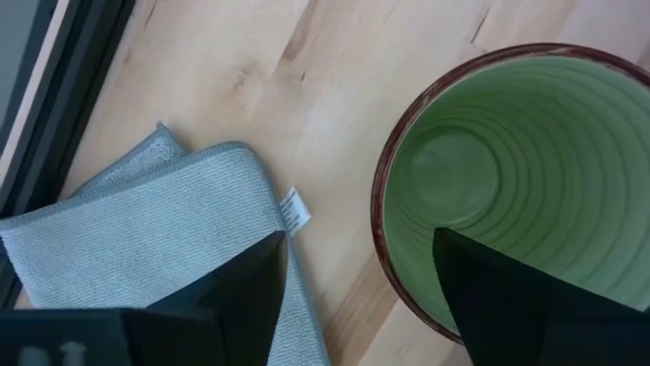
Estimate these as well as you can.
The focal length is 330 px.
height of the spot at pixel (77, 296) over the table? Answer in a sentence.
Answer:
Its height is 0.021 metres.
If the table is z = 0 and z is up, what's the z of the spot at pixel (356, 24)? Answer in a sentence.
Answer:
It's 0.000 metres up.
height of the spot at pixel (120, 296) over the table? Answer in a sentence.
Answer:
It's 0.017 metres up.
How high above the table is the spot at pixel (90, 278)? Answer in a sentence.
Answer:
It's 0.019 metres up.
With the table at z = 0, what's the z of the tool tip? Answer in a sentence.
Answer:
The drop is 0.089 metres.
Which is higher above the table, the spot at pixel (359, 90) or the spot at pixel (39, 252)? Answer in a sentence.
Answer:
It's the spot at pixel (39, 252).
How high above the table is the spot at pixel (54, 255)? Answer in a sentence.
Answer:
It's 0.024 metres up.
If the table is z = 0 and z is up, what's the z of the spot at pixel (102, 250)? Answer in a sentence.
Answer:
It's 0.016 metres up.
